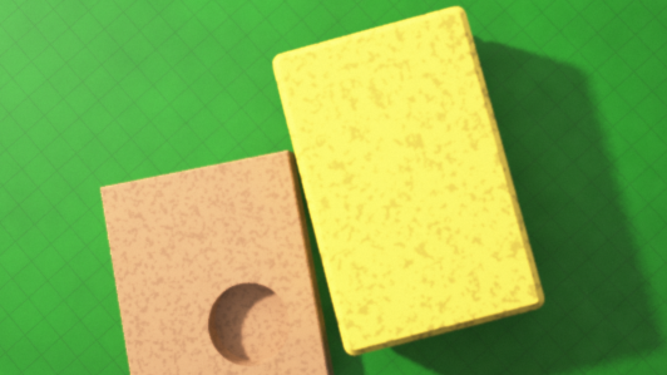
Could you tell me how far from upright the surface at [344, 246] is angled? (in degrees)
90 deg
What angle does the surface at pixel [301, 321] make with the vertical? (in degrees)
90 deg
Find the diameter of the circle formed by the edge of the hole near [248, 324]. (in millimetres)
25 mm
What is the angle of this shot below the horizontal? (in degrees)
82 deg
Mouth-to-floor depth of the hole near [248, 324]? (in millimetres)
7 mm
